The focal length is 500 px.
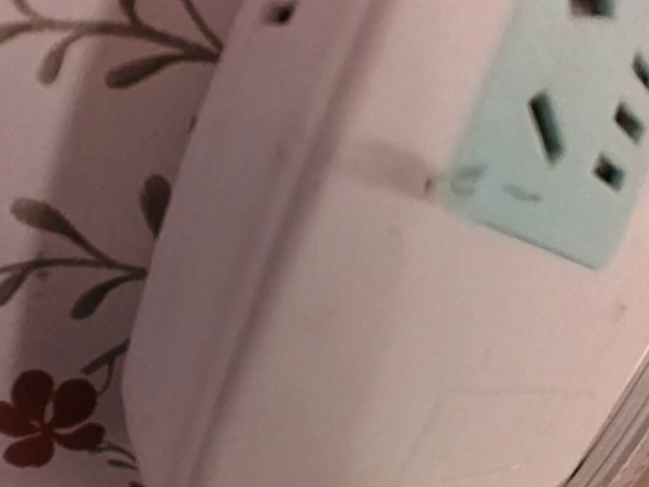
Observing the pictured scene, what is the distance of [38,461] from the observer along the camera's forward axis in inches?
2.54

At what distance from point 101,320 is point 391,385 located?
0.040 m

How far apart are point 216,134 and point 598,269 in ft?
0.155

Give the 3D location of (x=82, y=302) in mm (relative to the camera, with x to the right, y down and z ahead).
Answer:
(-32, 8, 60)

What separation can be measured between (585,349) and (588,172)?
0.028 metres

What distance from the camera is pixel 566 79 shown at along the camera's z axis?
0.135ft

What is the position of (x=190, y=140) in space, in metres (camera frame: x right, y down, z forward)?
(-0.015, -0.012, 0.054)

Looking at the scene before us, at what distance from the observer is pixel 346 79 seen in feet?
0.113

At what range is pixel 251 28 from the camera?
0.158ft

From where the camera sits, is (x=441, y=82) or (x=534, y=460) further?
(x=534, y=460)

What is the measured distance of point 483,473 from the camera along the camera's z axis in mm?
63

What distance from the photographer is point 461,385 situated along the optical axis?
0.051 m

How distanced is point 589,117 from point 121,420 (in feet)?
0.245

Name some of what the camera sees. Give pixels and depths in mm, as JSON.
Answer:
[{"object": "teal socket", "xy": [568, 85], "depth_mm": 41}]

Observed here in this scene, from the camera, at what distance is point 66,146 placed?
0.052 metres

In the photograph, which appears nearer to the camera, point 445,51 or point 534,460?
point 445,51

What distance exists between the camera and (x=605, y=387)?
71 millimetres
